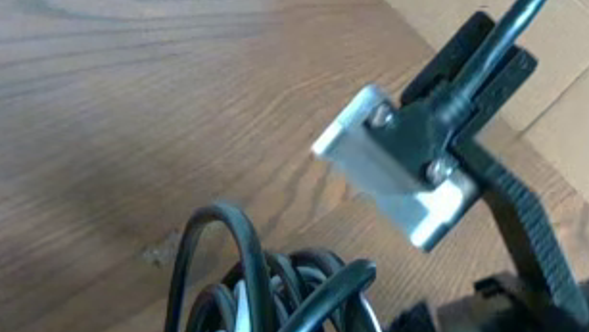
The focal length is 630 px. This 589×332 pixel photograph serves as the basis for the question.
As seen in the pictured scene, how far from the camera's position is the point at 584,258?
2.232ft

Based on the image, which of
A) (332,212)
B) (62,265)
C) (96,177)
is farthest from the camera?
(332,212)

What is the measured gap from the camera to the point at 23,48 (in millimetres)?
491

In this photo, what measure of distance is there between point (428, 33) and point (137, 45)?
0.425 metres

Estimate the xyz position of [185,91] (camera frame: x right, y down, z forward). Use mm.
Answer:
(-88, -60, 543)

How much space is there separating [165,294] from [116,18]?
267mm

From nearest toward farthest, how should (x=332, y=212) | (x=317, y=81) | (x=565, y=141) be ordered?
(x=332, y=212) < (x=317, y=81) < (x=565, y=141)

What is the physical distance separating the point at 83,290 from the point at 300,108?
0.288 meters

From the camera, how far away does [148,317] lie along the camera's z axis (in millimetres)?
389

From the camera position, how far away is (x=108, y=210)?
429mm

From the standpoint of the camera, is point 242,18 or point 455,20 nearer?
point 242,18

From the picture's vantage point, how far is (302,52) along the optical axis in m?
0.671

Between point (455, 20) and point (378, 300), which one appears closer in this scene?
point (378, 300)

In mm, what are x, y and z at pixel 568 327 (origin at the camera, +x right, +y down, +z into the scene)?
(54, 32, 115)

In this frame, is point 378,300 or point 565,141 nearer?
point 378,300

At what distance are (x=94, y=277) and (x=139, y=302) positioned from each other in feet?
0.098

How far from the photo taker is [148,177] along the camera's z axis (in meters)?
0.464

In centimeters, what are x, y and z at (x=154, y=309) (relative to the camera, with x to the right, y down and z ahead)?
(-8.6, 9.0, 39.4)

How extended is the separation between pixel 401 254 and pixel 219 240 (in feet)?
0.558

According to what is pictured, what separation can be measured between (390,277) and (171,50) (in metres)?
0.271

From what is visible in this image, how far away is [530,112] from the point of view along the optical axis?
78.5cm

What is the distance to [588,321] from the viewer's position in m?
0.134

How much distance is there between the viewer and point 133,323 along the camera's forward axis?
382 millimetres
